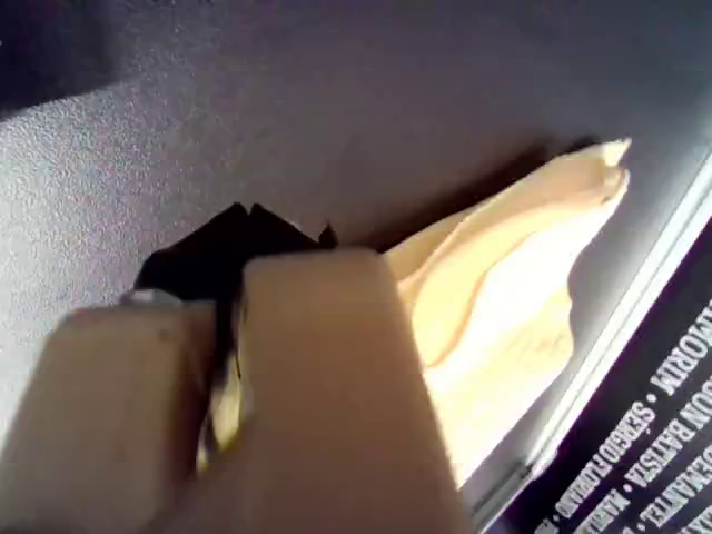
Tell me the distance from the camera to point x=500, y=496. -> 785mm
